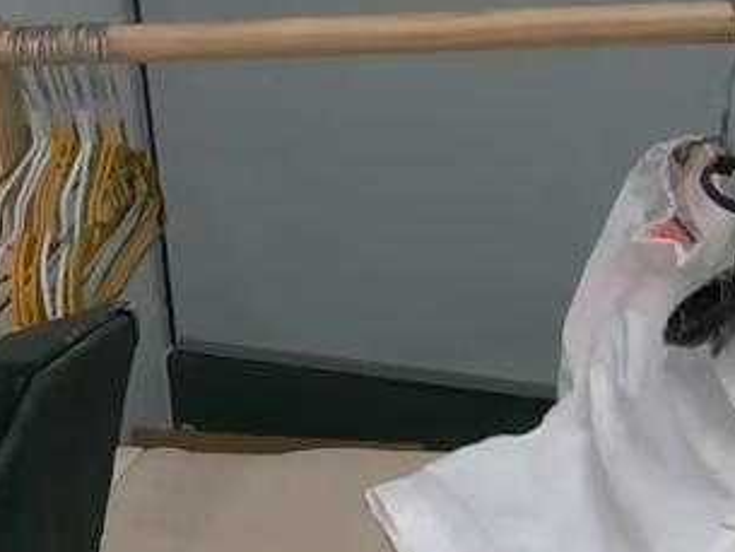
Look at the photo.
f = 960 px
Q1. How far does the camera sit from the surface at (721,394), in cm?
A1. 53.4 centimetres

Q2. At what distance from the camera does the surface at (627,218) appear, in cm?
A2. 59.1 centimetres

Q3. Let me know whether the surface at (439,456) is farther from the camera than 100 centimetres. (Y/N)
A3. N

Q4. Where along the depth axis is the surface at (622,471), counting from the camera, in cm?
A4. 57.5 centimetres

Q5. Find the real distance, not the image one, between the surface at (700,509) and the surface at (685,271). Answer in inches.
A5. 5.3 inches

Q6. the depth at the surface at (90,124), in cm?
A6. 74.0 centimetres

